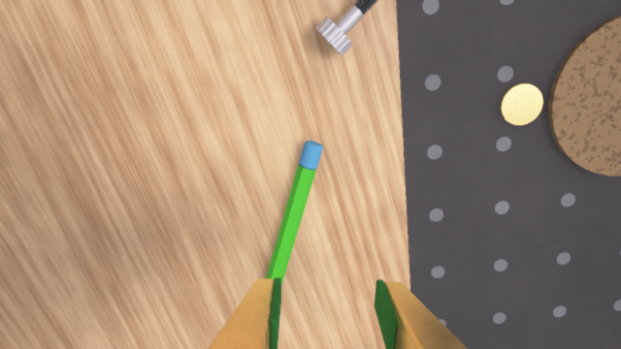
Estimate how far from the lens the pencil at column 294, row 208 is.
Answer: 9 in
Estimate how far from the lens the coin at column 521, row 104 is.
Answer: 9 in
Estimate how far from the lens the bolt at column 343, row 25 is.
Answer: 8 in
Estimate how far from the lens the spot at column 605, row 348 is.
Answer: 11 in
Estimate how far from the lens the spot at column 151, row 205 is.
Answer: 10 in
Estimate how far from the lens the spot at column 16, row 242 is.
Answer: 10 in
